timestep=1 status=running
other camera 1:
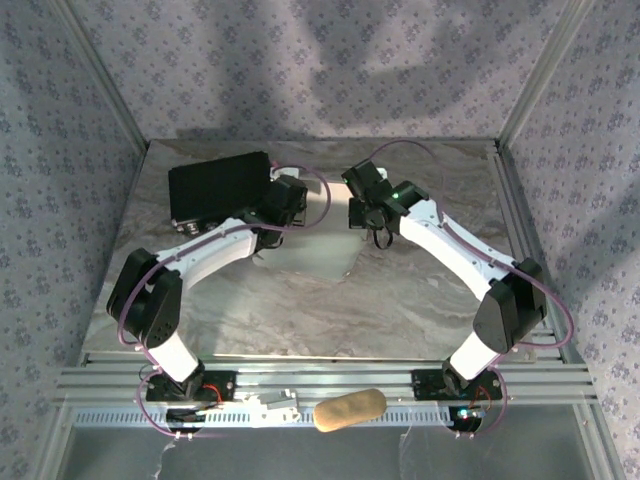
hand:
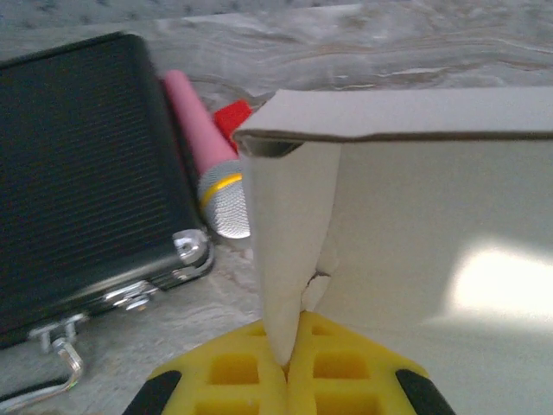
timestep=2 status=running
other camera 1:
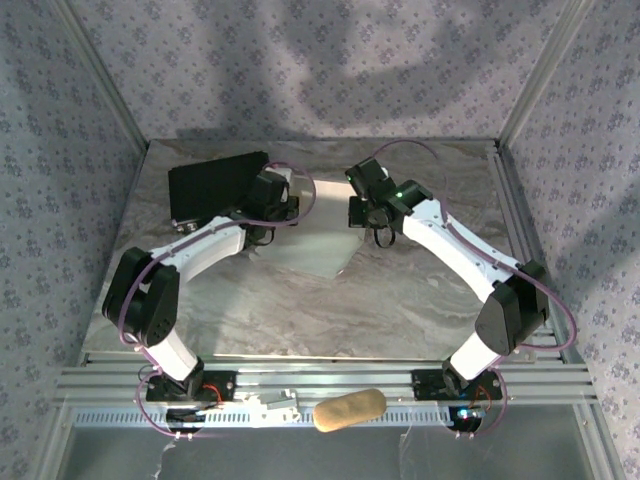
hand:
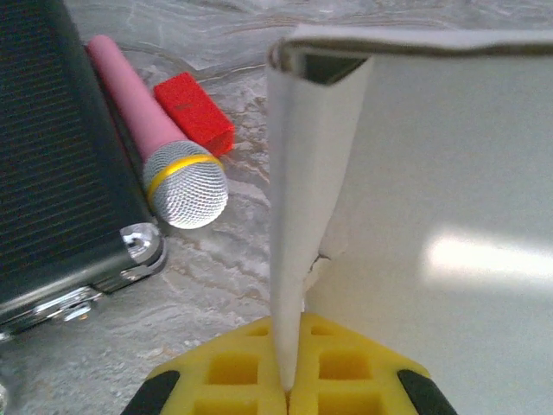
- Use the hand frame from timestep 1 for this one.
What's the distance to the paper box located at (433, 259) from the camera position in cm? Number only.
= 14.8
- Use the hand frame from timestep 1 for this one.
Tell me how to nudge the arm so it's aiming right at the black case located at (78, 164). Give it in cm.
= 13.2 to the left, 0.4 up
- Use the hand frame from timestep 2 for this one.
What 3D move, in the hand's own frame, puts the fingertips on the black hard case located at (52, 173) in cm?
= 11.7 to the left, 1.5 up, 9.0 forward
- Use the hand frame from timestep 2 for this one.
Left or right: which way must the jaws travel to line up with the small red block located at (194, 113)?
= left
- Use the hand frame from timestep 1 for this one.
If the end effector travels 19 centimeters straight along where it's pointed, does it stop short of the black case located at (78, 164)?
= No
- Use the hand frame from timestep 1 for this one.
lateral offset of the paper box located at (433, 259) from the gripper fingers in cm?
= 6.5 to the right
